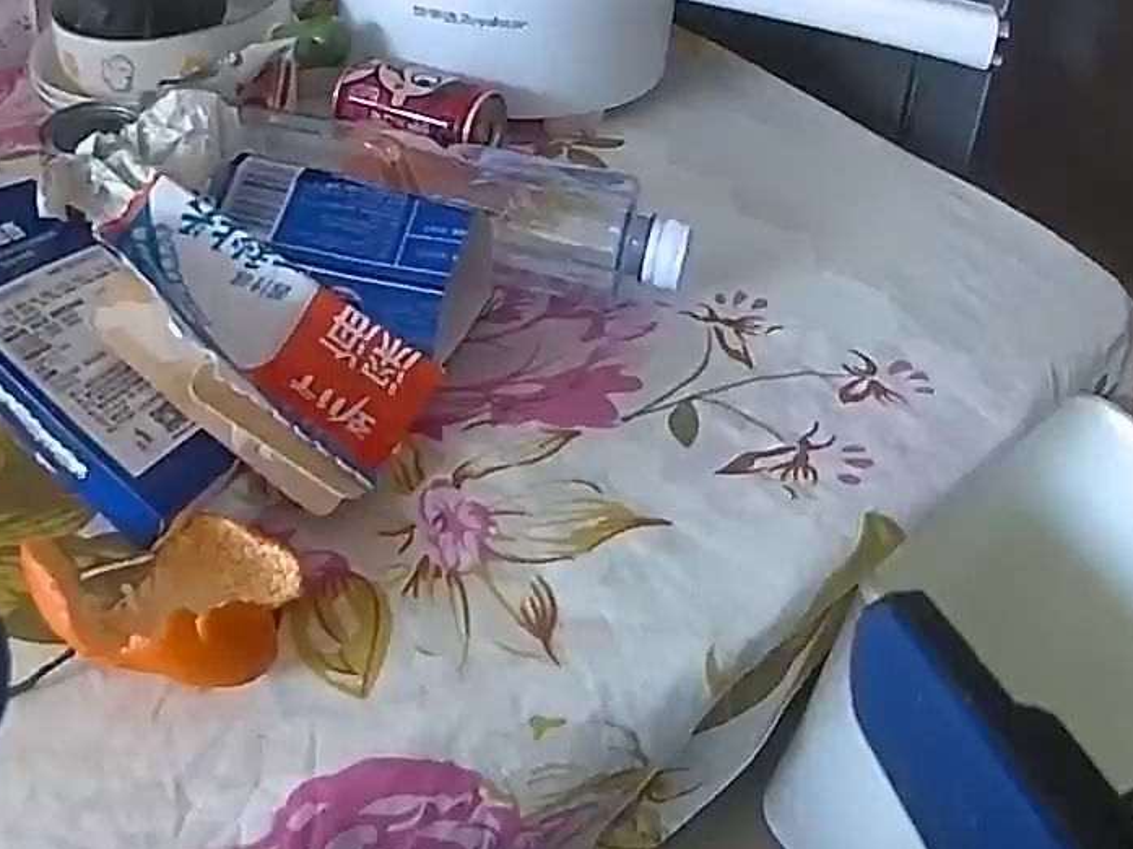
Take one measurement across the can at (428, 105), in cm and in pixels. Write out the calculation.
Physical size ~ 9.7 cm
Endpoints: (337, 84), (506, 123)
Apparent size = sqrt((506 - 337)**2 + (123 - 84)**2) = 173 px
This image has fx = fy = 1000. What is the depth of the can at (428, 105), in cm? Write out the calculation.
Distance from the camera = focal length * physical size / apparent size = 1000 * 9.7 / 173 = 56.1 cm
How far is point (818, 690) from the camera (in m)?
0.46
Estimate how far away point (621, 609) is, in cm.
32.5
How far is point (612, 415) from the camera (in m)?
0.40
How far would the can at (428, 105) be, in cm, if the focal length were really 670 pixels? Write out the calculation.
Distance from the camera = focal length * physical size / apparent size = 670 * 9.7 / 173 = 37.6 cm
